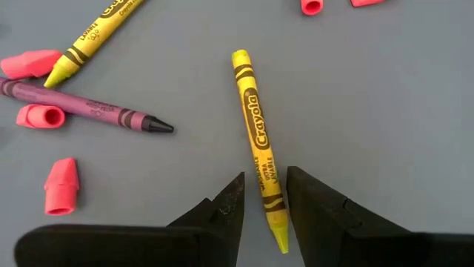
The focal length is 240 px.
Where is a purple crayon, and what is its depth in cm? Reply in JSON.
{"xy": [104, 112], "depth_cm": 11.0}
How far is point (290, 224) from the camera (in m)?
0.104
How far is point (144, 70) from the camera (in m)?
0.120
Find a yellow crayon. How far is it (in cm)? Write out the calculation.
Location: (274, 203)
Endpoints: (237, 50), (285, 252)
Span in pixels = sqrt((285 - 237)**2 + (252 - 50)**2) = 208 px
Actual span ~ 9.2 cm
Distance = focal length * actual span / span in pixels = 240 * 9.2 / 208 = 10.6 cm
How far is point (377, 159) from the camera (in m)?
0.108
